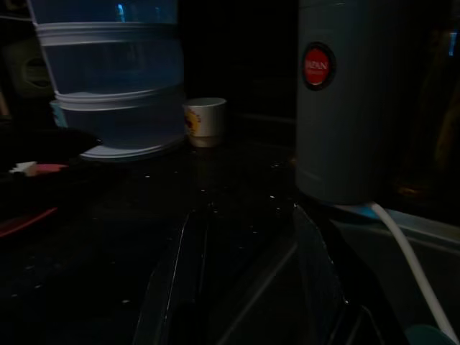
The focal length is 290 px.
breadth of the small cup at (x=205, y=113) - 0.071 m
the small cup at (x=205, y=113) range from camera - 0.516 m
